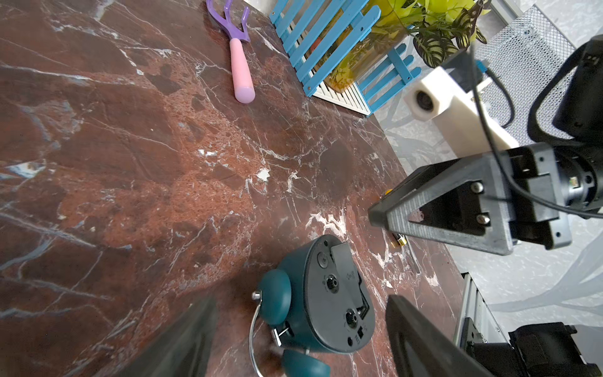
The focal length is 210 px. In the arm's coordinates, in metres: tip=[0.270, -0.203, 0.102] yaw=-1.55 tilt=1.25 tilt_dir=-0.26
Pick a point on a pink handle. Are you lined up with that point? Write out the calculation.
Pink handle: at (241, 76)
Spot straight below the gripper: (216, 330)
Error right in the image: about -0.044 m (measured parallel to the ground, though from here the point appears right of the landing spot)
Error up in the image: about 0.254 m
Image right, in the arm's axes = (cos(yaw), sin(yaw)) = (cos(-1.55), sin(-1.55)) = (0.021, -1.000)
Image up, in the arm's axes = (-sin(yaw), cos(yaw)) = (1.000, 0.021)
Move = error right * image right + error up * image up = -0.044 * (0.021, -1.000) + 0.254 * (1.000, 0.021) = (0.253, 0.049) m
New position = tip + move = (0.270, -0.203) + (0.253, 0.049) = (0.523, -0.154) m
Distance to move = sqrt(0.253^2 + 0.049^2) = 0.258 m
Lined up (within 0.02 m)? 0.258 >= 0.02, so no
